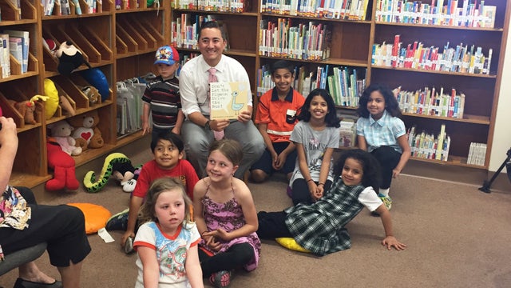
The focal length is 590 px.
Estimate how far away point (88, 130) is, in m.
4.484
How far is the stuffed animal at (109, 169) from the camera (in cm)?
421.1
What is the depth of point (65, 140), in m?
4.293
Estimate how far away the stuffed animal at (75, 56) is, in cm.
398.2
